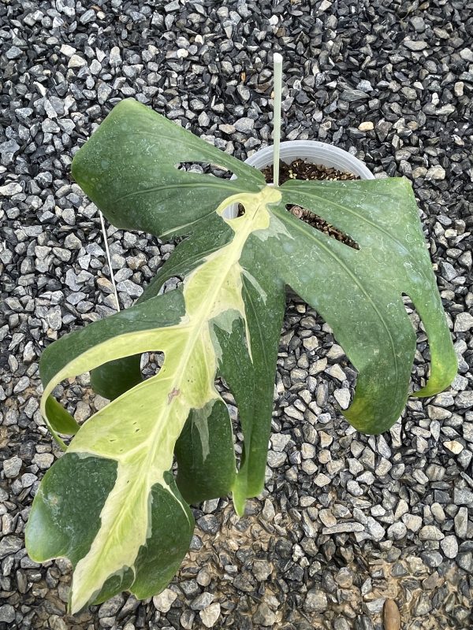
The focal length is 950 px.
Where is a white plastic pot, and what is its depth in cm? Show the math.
Location: (310, 156)
Edge pixels: (232, 178), (357, 157)
Span in the image = sqrt((357 - 232)^2 + (178 - 157)^2) = 127 px
Physical span: about 14.4 cm
Distance = focal length * physical span / span in the image = 950 * 14.4 / 127 = 107.7 cm
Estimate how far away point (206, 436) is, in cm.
72.0
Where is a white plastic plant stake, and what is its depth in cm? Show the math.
Location: (276, 116)
Edge pixels: (274, 185), (277, 53)
Span in the image = sqrt((277 - 274)^2 + (185 - 53)^2) = 132 px
Physical span: about 10.3 cm
Distance = focal length * physical span / span in the image = 950 * 10.3 / 132 = 74.1 cm
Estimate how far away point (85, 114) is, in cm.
120.9
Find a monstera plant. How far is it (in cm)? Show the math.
Location: (212, 344)
Edge pixels: (70, 608), (326, 183)
Span in the image = sqrt((326 - 70)^2 + (608 - 183)^2) = 496 px
Physical span: about 38.6 cm
Distance = focal length * physical span / span in the image = 950 * 38.6 / 496 = 73.9 cm
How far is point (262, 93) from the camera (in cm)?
121.1
